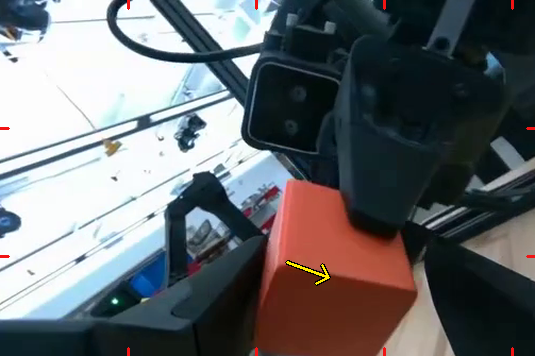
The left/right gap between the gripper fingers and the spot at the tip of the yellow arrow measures 0.8 centimetres to the left.
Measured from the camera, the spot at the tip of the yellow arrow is 7.2 centimetres away.
